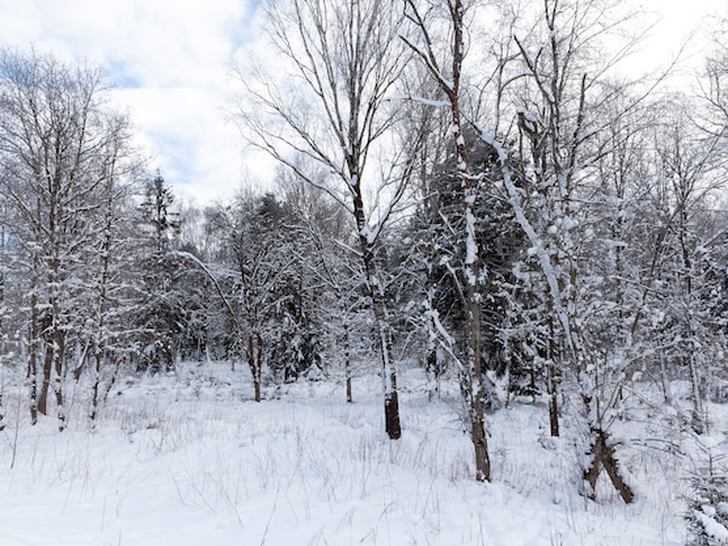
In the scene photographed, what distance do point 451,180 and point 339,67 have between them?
4.72 meters

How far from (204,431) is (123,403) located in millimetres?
8391

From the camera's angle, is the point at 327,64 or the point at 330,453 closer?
the point at 330,453

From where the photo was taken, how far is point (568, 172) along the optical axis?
6.75 m

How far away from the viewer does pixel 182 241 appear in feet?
126

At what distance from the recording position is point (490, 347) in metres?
15.1

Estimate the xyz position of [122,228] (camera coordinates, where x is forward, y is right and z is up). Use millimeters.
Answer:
(13439, -7141, 1318)

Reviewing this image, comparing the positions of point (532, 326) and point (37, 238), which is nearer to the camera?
point (532, 326)

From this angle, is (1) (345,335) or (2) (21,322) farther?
(1) (345,335)

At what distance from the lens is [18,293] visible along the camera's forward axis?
48.7 ft

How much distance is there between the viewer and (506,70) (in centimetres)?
823

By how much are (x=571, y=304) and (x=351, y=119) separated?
6.59 m

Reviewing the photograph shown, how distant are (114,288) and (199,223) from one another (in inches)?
1413

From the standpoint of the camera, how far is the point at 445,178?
12978 mm

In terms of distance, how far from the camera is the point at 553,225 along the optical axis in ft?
20.8

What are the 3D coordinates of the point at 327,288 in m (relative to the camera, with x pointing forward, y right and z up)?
(19.12, -1.53, -0.68)

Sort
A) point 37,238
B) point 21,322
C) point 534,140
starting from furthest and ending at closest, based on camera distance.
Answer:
point 21,322 > point 37,238 > point 534,140

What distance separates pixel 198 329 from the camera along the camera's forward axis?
114 feet

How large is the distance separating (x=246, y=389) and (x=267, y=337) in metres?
2.75

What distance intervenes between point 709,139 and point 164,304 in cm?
2517

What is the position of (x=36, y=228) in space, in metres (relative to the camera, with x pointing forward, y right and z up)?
(11.71, -8.39, 1.14)

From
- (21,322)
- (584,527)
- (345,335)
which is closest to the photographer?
(584,527)

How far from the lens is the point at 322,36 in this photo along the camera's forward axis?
1017cm
